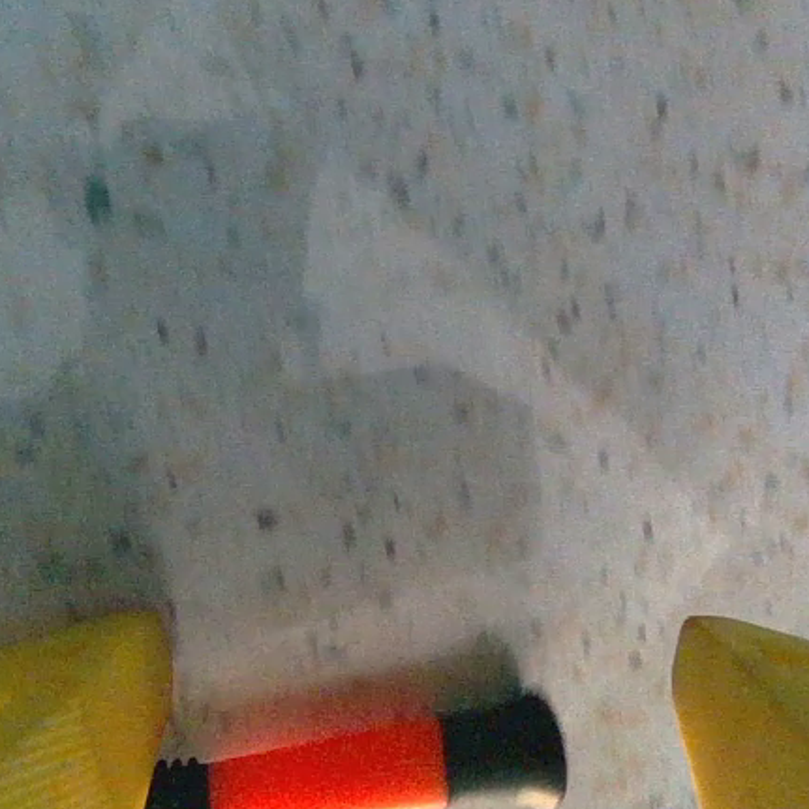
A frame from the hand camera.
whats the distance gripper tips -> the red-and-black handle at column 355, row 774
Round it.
2 centimeters
